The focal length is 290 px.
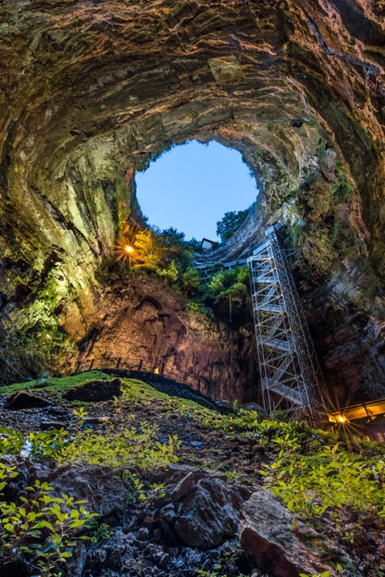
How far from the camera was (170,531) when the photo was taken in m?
2.64

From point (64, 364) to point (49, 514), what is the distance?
33.3ft

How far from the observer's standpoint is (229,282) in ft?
62.1

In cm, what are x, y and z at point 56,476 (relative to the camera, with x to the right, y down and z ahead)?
(-133, 185, 278)

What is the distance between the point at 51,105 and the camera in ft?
28.6

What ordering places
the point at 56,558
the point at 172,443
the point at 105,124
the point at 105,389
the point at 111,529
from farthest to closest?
1. the point at 105,124
2. the point at 105,389
3. the point at 172,443
4. the point at 111,529
5. the point at 56,558

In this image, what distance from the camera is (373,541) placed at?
8.71ft

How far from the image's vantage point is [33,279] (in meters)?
10.4

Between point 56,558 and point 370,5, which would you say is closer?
point 56,558

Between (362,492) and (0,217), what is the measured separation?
35.2 feet

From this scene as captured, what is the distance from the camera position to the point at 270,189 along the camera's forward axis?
59.3ft

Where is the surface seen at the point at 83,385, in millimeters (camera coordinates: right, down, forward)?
(-2835, 2528, 7457)

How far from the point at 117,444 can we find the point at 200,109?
1153cm

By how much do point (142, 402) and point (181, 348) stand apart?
27.8ft

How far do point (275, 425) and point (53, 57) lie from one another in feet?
33.6

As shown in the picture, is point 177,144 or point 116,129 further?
point 177,144

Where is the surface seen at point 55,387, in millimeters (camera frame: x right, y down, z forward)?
(-3522, 2572, 7385)

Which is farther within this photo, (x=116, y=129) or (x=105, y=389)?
(x=116, y=129)

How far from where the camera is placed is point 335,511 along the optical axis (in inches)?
119

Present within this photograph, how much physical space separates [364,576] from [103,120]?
12.1 metres

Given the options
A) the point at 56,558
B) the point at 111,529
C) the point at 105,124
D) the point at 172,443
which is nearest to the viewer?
the point at 56,558

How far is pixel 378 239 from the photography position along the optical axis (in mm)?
10228

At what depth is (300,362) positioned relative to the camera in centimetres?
1313
